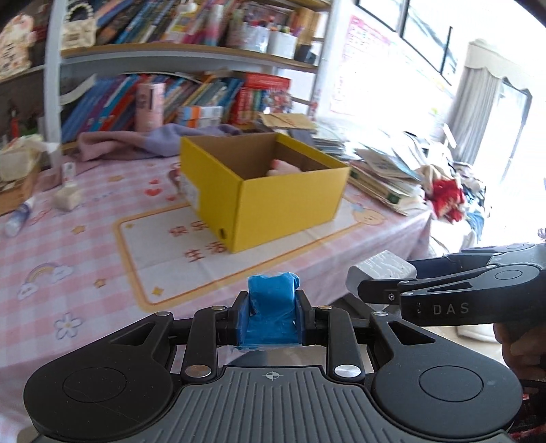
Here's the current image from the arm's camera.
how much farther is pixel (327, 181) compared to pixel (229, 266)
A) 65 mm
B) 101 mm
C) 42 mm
A
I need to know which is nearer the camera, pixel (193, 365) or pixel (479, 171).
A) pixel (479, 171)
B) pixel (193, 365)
B
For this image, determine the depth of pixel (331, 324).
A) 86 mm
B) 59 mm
A
